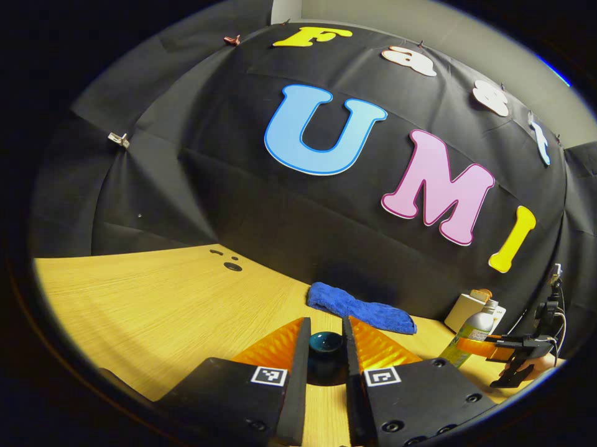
please estimate depth for the point at 215,334

24.9 cm

how far is it the point at 420,290 to the point at 446,170

49.8 cm

Which one is closer up, the point at 390,307 or the point at 237,326?

The point at 237,326

Between the point at 390,307 and the point at 215,334, what's the distance?

61.2 cm

Depth ordering question: the point at 212,169 in front of the point at 446,170 relative to the camera? Return a boolean.

False

